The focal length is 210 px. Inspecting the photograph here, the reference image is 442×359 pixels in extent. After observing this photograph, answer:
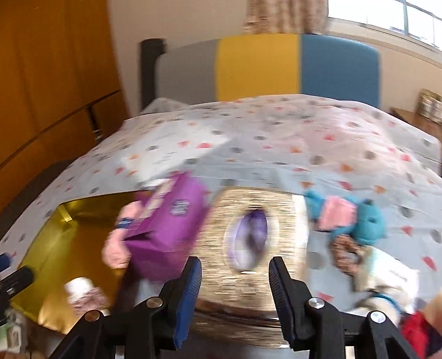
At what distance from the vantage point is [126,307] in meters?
0.217

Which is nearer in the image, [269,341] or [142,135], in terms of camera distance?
[269,341]

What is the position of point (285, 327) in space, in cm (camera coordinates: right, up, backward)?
(2.4, -5.6, -6.5)

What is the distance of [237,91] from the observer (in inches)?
36.86

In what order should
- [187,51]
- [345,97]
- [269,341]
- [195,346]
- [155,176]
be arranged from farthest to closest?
1. [187,51]
2. [345,97]
3. [155,176]
4. [195,346]
5. [269,341]

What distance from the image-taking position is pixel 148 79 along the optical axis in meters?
1.159

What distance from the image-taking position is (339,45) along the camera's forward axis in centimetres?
70.2

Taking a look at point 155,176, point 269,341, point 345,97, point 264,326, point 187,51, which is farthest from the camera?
point 187,51

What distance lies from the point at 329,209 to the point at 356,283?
12.8 cm

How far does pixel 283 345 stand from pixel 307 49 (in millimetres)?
1008

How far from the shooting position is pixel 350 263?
0.808 feet

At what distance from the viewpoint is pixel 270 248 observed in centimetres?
18.8

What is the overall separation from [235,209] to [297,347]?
18.3cm

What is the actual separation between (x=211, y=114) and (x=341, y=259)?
71.2cm

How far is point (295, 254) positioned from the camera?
178mm

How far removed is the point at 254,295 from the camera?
15.1cm

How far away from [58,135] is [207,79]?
0.910 m

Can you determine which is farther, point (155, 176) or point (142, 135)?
point (142, 135)

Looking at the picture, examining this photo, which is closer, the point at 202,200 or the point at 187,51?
the point at 202,200

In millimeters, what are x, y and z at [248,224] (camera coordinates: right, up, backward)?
(28, -46, -216)

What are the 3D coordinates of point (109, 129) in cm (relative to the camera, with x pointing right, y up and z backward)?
(-79.6, 37.4, -136.3)

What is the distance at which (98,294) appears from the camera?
216 millimetres

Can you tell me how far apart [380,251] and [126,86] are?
1756mm
